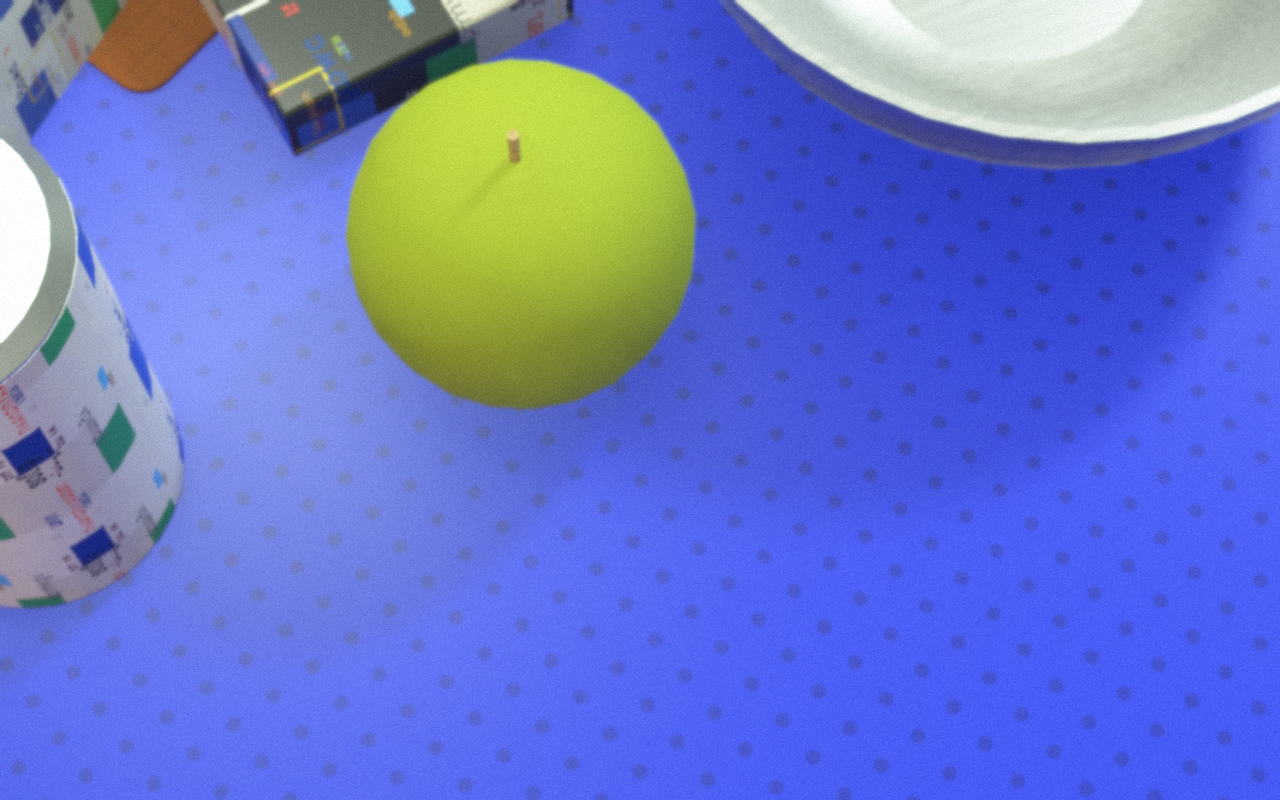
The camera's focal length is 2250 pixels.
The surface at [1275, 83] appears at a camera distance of twenty-one inches.
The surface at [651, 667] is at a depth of twenty inches.
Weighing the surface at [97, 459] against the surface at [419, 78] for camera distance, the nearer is the surface at [97, 459].
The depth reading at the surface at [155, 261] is twenty-two inches.
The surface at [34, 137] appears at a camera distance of twenty-two inches.
